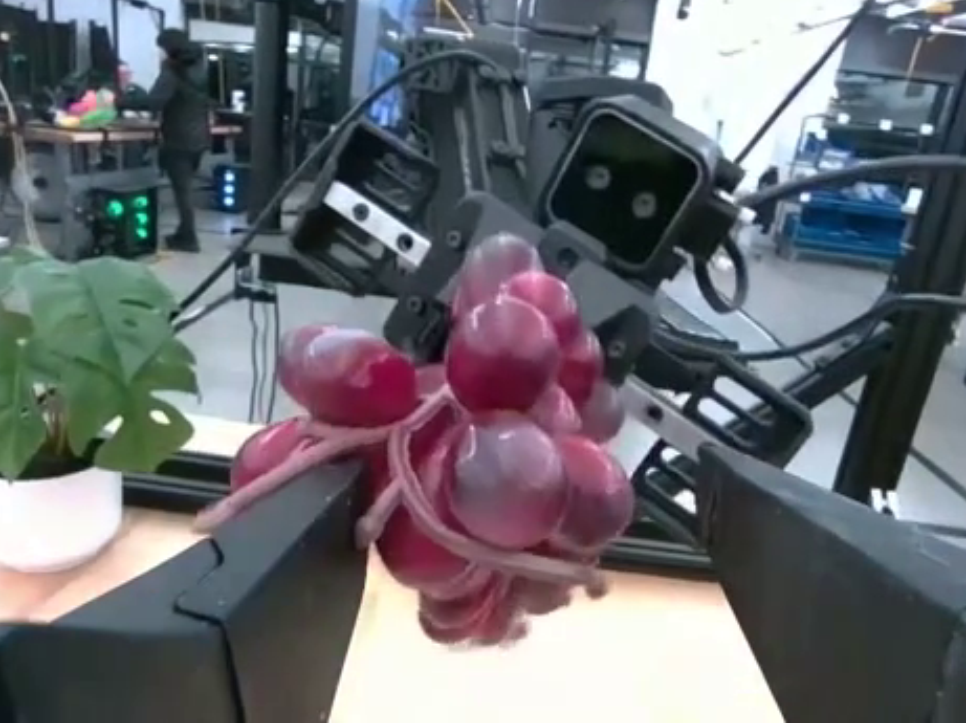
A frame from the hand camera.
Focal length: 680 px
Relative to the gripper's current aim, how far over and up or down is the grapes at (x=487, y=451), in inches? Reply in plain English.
It needs 0.3 inches left and 0.3 inches up.

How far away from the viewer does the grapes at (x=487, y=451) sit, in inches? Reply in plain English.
Its depth is about 3.9 inches.

